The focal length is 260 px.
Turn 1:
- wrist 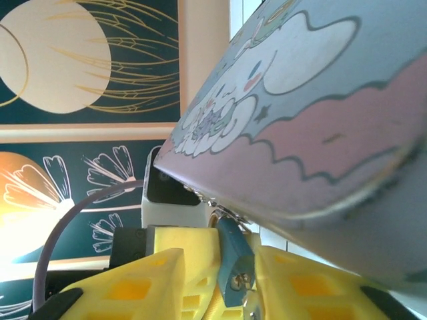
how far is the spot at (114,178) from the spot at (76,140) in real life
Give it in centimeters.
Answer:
Roughly 12.9 centimeters in a straight line.
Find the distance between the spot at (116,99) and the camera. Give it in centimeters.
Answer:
Roughly 64.0 centimeters from the viewpoint.
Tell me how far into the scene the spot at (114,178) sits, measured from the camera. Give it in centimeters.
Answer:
66.9 centimeters from the camera.
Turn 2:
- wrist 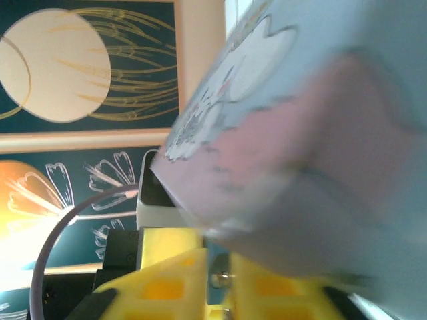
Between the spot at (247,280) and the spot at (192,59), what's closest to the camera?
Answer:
The spot at (247,280) is closer.
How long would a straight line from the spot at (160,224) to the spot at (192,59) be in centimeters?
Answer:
About 55.5 centimeters.
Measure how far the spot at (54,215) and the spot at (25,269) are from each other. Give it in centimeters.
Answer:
Straight line: 16.4 centimeters.
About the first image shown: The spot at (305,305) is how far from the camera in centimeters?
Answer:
Somewhere near 5.7 centimeters.
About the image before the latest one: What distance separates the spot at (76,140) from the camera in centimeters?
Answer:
Depth: 64.0 centimeters.
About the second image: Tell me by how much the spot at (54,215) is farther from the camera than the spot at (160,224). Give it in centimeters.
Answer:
46.8 centimeters, approximately.
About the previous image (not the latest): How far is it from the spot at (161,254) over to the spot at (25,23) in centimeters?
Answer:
That's roughly 72.6 centimeters.
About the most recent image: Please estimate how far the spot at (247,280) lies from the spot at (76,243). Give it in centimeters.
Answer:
About 73.7 centimeters apart.
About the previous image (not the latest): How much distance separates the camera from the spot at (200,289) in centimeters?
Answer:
Approximately 10.7 centimeters.
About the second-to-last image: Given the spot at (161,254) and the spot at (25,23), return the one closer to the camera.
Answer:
That's the spot at (161,254).
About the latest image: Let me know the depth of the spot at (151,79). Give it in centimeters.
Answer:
The camera is 65.6 centimeters from the spot at (151,79).
